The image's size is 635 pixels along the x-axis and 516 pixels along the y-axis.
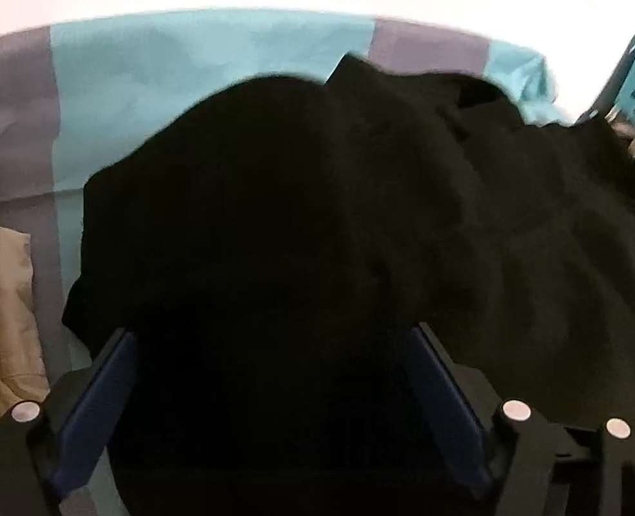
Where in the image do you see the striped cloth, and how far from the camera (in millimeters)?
(152,66), 230 millimeters

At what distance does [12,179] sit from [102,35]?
0.112 meters

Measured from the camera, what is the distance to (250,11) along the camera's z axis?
242 millimetres

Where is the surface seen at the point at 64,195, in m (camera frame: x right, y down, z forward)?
(-0.127, -0.029, 0.168)

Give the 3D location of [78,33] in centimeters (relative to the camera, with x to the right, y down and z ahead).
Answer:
(-14.8, -14.0, 18.6)

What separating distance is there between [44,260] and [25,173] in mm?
59

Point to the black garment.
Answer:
(332, 234)

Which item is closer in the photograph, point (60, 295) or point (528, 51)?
point (60, 295)

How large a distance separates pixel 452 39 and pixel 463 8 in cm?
3.6

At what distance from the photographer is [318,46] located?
11.27 inches

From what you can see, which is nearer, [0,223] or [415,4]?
[0,223]

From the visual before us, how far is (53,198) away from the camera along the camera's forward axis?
16.5cm

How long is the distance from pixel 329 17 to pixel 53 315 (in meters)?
0.284

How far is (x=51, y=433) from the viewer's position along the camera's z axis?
5.9 centimetres

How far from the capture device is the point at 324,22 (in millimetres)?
273

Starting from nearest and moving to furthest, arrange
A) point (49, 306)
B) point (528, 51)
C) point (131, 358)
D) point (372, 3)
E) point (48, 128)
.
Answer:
point (131, 358), point (49, 306), point (48, 128), point (372, 3), point (528, 51)

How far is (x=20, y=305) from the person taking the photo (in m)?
0.127

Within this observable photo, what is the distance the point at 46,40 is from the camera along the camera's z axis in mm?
175

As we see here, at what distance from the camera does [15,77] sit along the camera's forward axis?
176 millimetres
